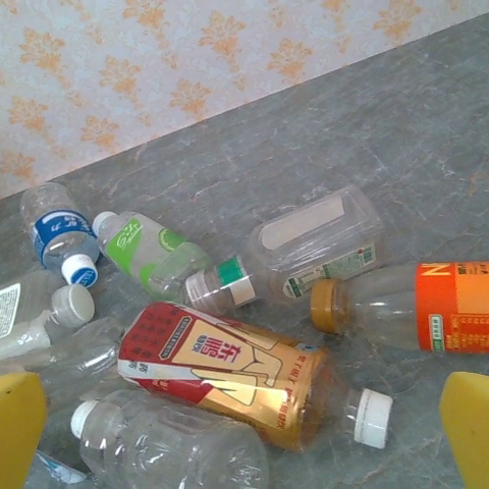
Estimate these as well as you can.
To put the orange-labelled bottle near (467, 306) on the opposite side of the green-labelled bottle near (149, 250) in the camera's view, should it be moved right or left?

left

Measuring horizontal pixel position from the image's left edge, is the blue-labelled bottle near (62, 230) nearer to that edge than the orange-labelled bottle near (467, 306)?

yes

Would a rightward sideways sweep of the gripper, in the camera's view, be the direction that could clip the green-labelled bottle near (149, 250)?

no

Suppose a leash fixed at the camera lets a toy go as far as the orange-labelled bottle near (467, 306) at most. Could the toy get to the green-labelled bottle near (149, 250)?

no

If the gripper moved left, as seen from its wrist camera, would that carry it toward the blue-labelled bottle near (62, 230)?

yes

